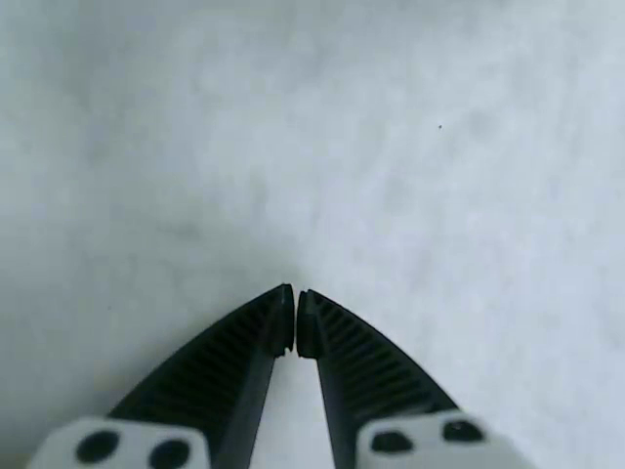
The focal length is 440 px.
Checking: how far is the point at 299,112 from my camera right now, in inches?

5.5

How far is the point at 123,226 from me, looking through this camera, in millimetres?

133

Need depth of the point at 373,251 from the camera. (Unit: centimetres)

13.8

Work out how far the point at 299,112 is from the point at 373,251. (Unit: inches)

2.0

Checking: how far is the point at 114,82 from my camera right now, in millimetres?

136

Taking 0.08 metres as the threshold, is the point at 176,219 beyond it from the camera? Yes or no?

yes

